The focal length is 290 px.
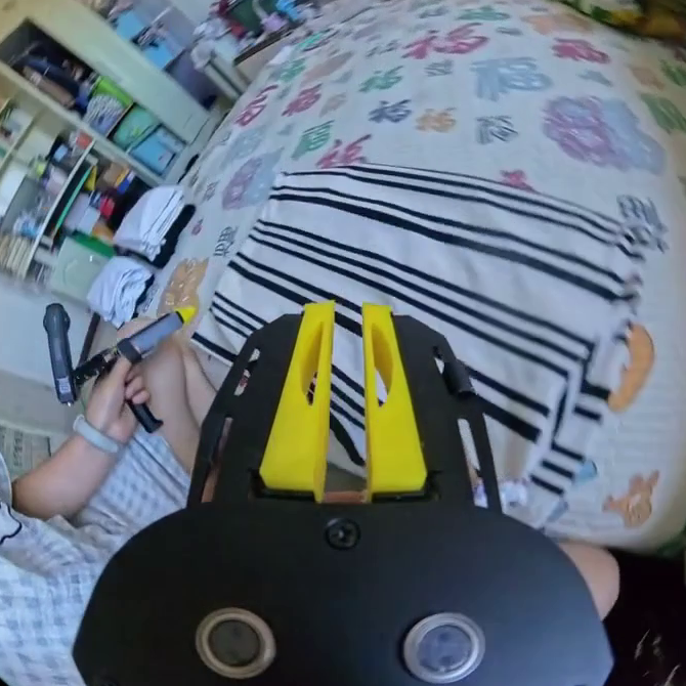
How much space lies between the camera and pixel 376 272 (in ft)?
1.231

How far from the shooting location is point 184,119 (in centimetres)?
194.6

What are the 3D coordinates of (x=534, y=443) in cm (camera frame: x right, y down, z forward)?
(19.0, 10.5, 24.1)

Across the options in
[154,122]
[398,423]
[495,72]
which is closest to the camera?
[398,423]

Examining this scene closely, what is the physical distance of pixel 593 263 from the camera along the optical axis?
0.791 feet

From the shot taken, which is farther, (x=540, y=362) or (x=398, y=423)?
(x=540, y=362)

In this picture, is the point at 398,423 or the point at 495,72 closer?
the point at 398,423

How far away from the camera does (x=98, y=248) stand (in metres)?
1.983

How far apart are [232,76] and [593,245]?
264.3cm

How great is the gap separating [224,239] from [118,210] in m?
2.408

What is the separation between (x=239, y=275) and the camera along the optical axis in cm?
50.9

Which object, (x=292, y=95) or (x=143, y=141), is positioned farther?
(x=143, y=141)

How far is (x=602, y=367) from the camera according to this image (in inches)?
8.69

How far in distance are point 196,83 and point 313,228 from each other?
3.044m

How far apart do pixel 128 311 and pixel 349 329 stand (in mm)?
705

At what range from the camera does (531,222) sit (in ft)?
0.939

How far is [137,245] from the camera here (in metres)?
0.661

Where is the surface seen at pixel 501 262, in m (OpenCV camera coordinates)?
(0.186, -0.091, 0.297)

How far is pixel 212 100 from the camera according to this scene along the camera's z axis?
2090mm

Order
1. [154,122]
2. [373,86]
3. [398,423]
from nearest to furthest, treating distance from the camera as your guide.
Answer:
[398,423] < [373,86] < [154,122]

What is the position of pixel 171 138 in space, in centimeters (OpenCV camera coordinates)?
(-164.9, -187.7, 198.8)

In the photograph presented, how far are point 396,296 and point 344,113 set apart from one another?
497 millimetres

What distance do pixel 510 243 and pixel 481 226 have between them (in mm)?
44
